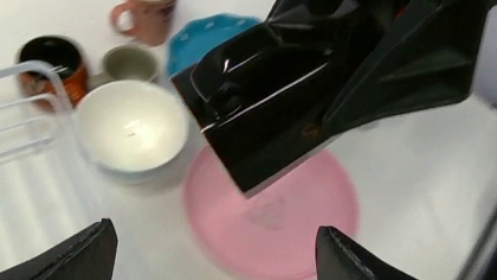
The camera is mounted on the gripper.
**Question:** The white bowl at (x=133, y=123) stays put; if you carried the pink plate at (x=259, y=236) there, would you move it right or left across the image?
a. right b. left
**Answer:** b. left

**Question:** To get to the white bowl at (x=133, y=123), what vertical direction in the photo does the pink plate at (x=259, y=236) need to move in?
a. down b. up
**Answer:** b. up

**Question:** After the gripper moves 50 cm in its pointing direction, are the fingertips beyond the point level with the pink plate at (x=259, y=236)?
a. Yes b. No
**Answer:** a. Yes

